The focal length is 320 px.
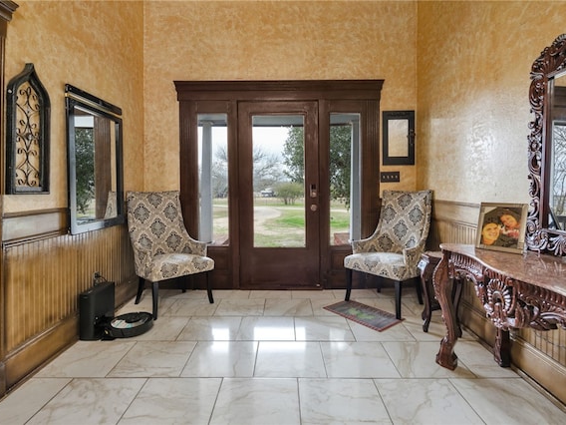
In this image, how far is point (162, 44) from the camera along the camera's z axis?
12.2ft

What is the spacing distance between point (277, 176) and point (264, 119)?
0.67 m

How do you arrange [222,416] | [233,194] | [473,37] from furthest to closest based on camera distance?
[233,194]
[473,37]
[222,416]

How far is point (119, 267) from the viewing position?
10.6 ft

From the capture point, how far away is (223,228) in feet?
12.5

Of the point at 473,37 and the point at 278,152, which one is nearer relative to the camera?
the point at 473,37

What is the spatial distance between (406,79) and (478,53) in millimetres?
1198

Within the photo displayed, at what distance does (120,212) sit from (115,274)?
0.61m

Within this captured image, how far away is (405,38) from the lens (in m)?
3.70

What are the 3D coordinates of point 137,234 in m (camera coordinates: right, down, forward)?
(-1.48, 0.23, 3.26)

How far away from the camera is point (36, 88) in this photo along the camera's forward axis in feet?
6.81

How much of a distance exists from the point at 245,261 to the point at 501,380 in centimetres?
259

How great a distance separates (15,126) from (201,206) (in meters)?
2.07

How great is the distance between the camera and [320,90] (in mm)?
3690

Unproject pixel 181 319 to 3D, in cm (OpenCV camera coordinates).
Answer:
(-92, 97, 293)

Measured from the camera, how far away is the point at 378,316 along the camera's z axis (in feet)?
9.77

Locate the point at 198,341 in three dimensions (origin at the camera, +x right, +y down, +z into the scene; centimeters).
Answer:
(-65, 100, 250)

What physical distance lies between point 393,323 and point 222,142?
2.62 meters

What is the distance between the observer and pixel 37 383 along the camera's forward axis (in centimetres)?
195

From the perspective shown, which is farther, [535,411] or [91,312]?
[91,312]

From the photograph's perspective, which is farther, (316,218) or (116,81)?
(316,218)

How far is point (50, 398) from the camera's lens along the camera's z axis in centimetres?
182

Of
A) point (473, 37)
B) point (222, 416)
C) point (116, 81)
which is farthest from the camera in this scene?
point (116, 81)
